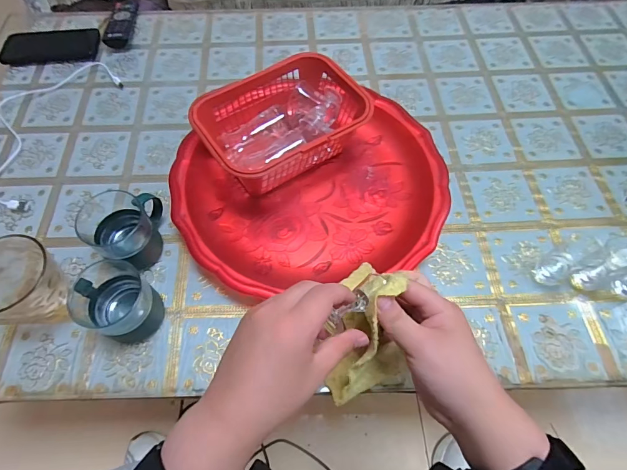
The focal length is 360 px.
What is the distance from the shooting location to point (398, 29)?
2.318 feet

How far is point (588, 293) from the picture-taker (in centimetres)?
46.4

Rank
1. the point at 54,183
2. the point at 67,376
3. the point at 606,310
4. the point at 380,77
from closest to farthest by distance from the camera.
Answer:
1. the point at 67,376
2. the point at 606,310
3. the point at 54,183
4. the point at 380,77

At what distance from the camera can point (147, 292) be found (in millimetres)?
391

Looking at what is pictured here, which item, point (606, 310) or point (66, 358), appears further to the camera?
point (606, 310)

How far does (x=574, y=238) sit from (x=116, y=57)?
2.579ft

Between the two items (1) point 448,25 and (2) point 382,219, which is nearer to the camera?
(2) point 382,219

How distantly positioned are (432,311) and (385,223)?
0.197m

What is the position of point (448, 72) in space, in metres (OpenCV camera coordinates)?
(0.234, -0.285, 0.650)

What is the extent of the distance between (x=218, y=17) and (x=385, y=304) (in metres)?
0.678

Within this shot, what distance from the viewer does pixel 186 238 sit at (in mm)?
427

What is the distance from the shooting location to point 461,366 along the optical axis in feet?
0.911

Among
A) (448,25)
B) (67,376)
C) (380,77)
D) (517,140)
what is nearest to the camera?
(67,376)

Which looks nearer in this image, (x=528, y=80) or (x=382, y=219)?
(x=382, y=219)

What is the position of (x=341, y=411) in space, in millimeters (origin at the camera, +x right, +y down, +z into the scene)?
(58, 380, 782)

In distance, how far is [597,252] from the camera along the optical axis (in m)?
0.472

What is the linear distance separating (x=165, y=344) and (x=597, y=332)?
0.500 metres

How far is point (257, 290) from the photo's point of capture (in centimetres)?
40.0

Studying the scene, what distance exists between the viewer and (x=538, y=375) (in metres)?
0.413

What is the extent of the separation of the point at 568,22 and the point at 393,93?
42.5 cm

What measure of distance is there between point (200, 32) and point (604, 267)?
74.1 cm

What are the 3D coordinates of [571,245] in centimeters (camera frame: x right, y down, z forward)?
(33.1, 1.3, 48.7)

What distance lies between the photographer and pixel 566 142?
0.586 meters
